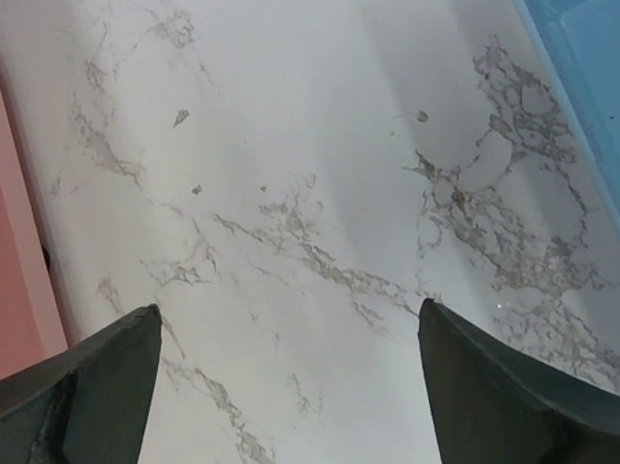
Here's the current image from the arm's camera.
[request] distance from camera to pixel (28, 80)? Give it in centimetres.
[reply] 34 centimetres
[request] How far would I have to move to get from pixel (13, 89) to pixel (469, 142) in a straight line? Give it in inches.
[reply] 12 inches
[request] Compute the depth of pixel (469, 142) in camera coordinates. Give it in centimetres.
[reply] 20 centimetres
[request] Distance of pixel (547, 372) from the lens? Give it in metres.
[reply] 0.10 metres
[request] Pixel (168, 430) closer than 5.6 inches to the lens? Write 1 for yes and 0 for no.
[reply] 0
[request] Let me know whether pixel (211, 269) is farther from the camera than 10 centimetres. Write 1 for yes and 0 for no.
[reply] 1
